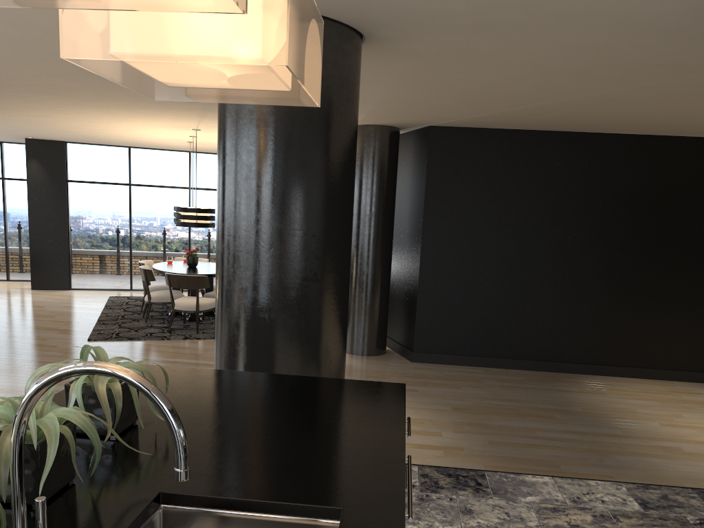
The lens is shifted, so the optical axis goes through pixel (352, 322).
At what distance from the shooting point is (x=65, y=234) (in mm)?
11314

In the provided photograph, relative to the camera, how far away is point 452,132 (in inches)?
268

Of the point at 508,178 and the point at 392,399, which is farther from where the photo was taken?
the point at 508,178

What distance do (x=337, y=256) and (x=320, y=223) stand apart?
24 cm

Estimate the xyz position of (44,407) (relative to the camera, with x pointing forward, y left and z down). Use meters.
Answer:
(1.36, 0.69, 0.19)

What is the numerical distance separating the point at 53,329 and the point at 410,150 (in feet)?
17.0

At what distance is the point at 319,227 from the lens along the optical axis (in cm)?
344

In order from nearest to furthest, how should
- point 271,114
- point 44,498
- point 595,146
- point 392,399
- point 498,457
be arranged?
point 44,498 < point 392,399 < point 271,114 < point 498,457 < point 595,146

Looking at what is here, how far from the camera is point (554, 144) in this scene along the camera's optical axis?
673cm

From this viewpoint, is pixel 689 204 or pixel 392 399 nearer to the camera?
pixel 392 399

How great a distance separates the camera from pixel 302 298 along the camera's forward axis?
345cm

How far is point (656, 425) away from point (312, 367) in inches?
139

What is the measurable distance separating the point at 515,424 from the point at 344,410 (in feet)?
11.7

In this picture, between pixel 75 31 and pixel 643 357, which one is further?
pixel 643 357

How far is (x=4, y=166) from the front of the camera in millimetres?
11952

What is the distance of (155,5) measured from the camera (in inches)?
41.1

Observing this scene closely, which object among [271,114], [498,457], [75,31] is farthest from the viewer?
[498,457]

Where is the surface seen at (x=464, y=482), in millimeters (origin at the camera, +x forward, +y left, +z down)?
(3503, -649, 928)

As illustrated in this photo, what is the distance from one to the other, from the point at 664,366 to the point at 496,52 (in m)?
4.81

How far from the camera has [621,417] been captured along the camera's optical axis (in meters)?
5.58

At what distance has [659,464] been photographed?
452cm

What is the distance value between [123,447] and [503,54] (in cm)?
332

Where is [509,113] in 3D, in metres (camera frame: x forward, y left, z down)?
(5.82, -1.51, -2.00)
